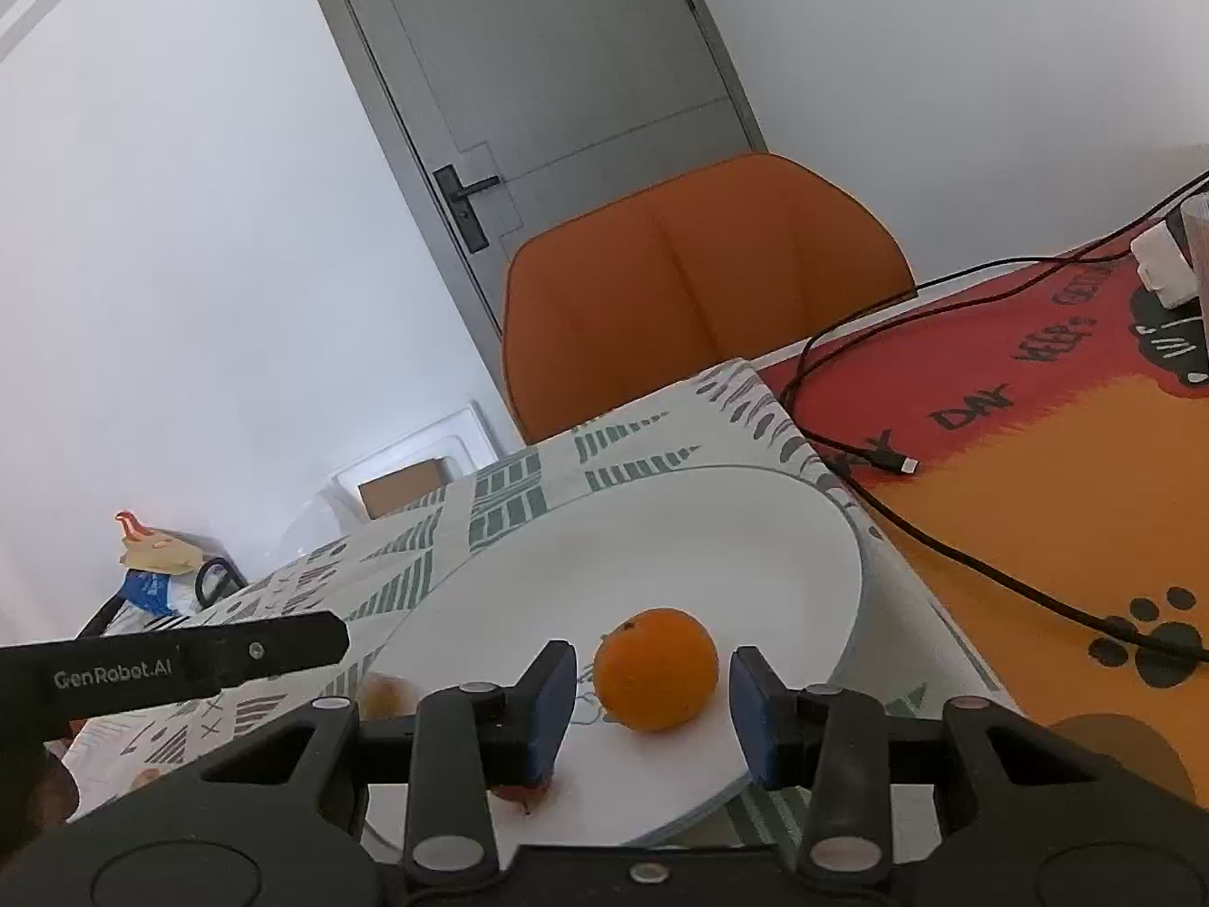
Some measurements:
1. What width must the gripper clear to close on the orange? In centimetres, please.
4.3 centimetres
2. How far does the orange lie from the point of view of this shot? In centimetres, please.
21.3 centimetres
